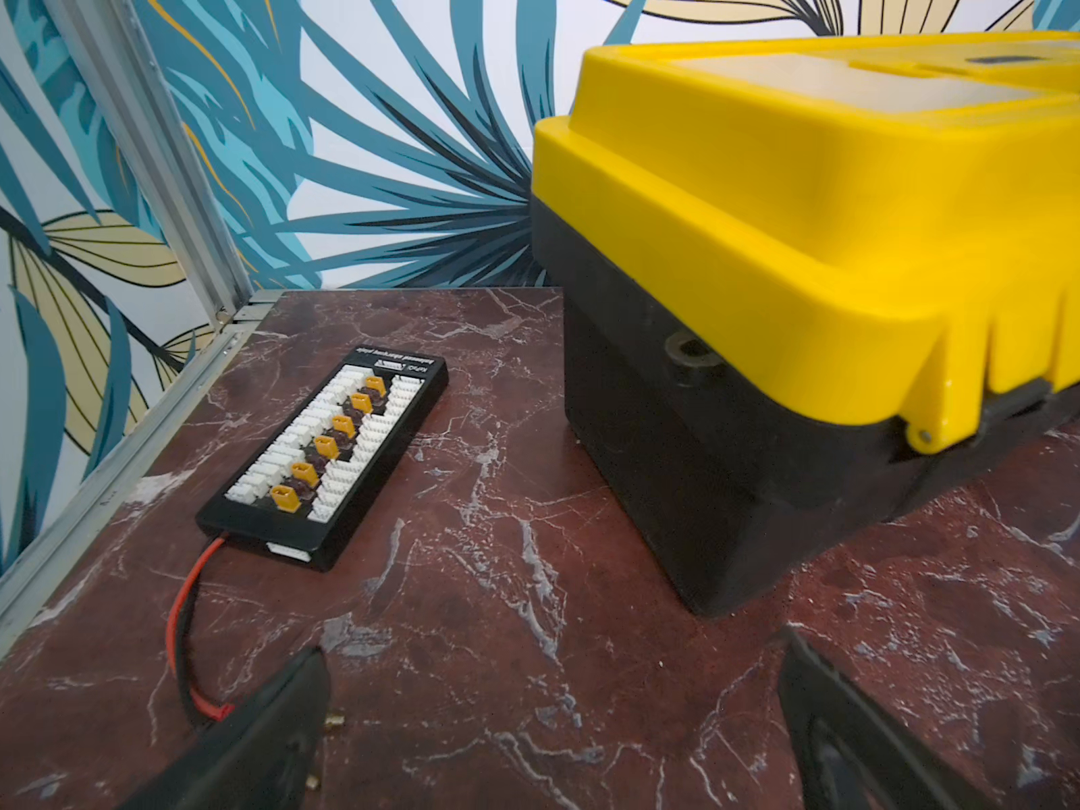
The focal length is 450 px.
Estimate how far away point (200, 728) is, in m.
0.165
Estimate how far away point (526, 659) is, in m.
0.189
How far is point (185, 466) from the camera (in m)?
0.261
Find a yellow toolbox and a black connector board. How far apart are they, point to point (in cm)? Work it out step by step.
Yellow toolbox: pixel (871, 243), depth ≈ 9.1 cm
Black connector board: pixel (290, 507), depth ≈ 22.2 cm
Gap in the image plane ≈ 20.7 cm
Depth gap = 22.2 - 9.1 = 13.1 cm
Straight-line distance = √(gap in the image plane² + depth gap²) = √(20.7² + 13.1²) = 24.5 cm
